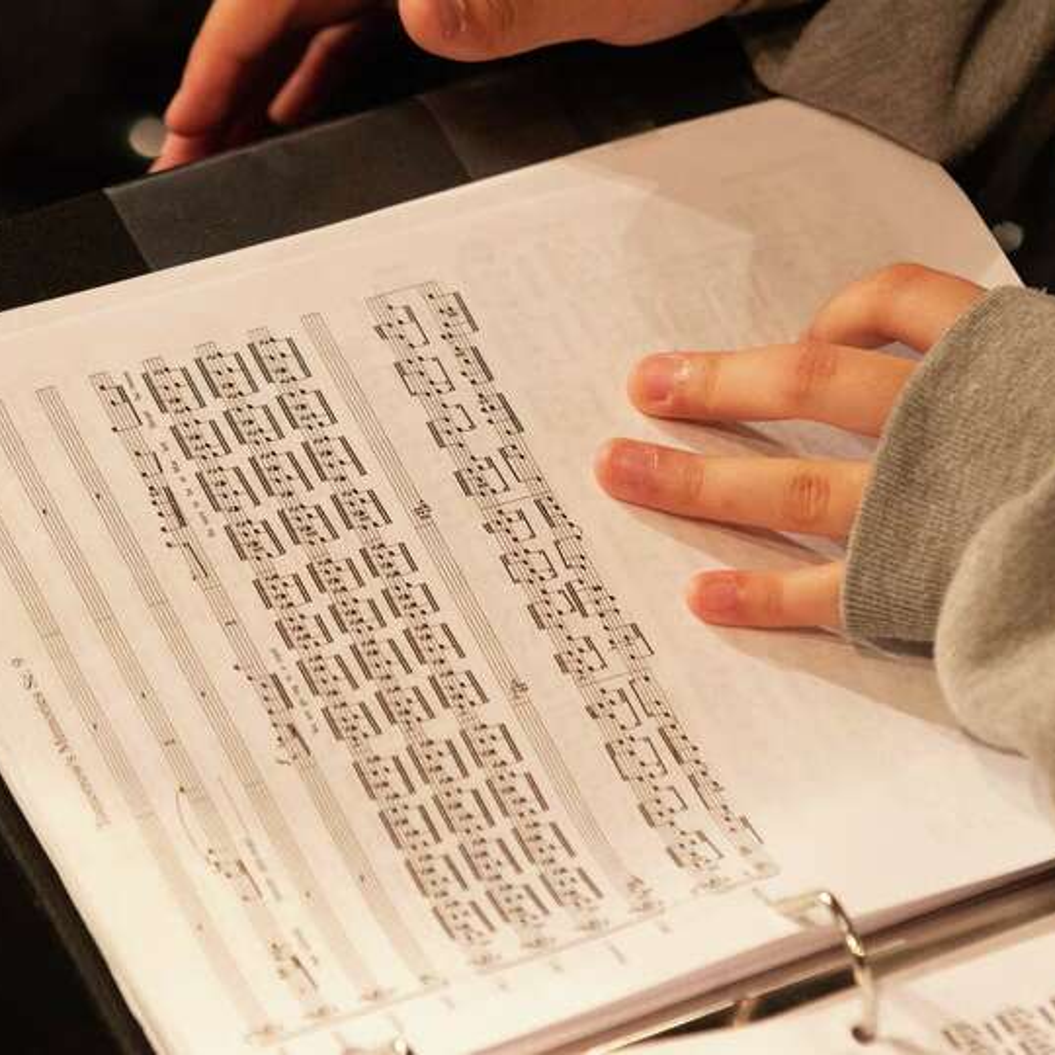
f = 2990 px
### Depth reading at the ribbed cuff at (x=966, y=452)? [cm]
73.0 centimeters

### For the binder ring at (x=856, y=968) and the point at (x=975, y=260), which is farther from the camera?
the point at (x=975, y=260)

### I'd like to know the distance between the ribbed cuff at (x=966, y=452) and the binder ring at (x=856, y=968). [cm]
13.7 centimeters

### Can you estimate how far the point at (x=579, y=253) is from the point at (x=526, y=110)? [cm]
5.9 centimeters

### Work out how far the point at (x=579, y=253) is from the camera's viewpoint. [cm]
79.6 centimeters

